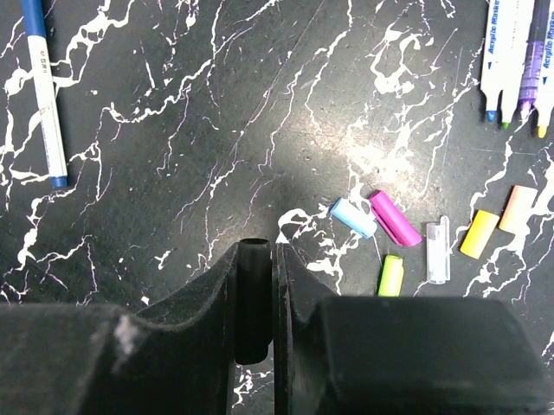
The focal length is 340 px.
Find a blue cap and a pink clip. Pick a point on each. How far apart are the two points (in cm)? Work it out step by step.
Blue cap: pixel (362, 222), depth ≈ 22.2 cm
Pink clip: pixel (389, 216), depth ≈ 21.8 cm
Difference in the image plane ≈ 1.7 cm
Depth difference = 22.2 − 21.8 = 0.4 cm
Straight-line distance = √(difference in the image plane² + depth difference²) = √(1.7² + 0.4²) = 1.7 cm
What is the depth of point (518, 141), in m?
0.22
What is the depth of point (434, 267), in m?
0.22
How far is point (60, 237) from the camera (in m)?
0.25
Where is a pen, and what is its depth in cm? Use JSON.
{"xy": [33, 17], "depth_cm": 22.1}
